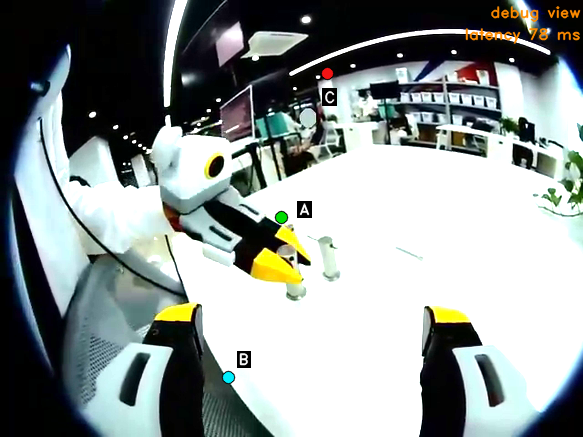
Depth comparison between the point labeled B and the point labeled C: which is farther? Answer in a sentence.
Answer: That's the point labeled C.
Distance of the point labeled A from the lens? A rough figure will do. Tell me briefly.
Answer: Estimated at 47 cm.
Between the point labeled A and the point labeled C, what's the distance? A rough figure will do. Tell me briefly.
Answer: Around 638 cm.
